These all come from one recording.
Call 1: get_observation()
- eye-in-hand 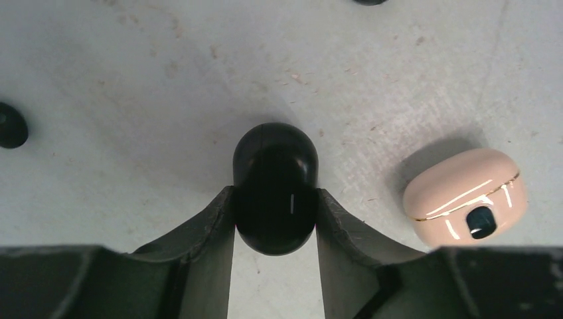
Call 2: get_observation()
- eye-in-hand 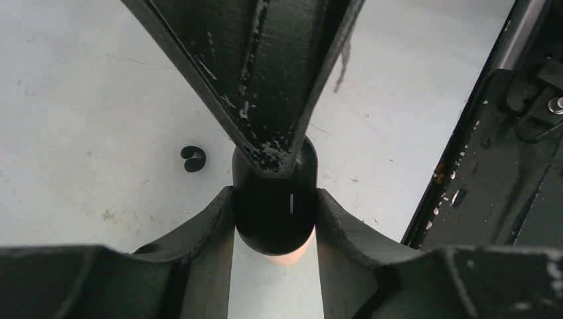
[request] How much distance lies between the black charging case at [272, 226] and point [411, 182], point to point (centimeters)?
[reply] About 16.3 centimeters.
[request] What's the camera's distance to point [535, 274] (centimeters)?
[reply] About 3.3 centimeters.
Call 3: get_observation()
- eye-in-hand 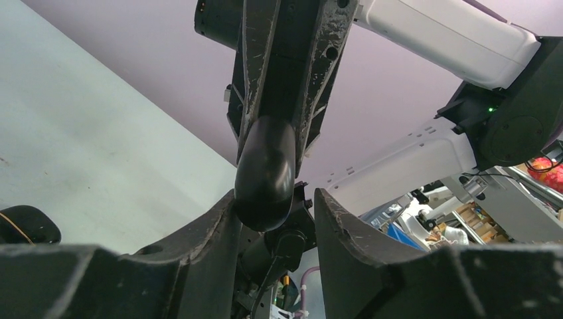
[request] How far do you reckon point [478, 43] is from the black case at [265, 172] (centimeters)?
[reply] About 27.0 centimeters.
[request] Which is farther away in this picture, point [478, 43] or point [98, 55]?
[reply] Point [98, 55].
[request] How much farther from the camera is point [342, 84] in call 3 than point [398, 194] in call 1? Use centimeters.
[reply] 45.7 centimeters.
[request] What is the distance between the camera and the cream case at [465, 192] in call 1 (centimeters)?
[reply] About 12.8 centimeters.
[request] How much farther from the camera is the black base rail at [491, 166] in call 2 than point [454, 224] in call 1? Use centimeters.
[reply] 10.1 centimeters.
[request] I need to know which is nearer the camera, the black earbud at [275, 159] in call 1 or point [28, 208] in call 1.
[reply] The black earbud at [275, 159] in call 1.
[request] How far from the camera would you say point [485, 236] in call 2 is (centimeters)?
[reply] About 22.9 centimeters.
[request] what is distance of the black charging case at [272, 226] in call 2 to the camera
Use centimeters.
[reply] About 13.1 centimeters.
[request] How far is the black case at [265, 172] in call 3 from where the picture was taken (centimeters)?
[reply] About 11.7 centimeters.
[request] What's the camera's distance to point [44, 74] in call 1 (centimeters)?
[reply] About 13.3 centimeters.
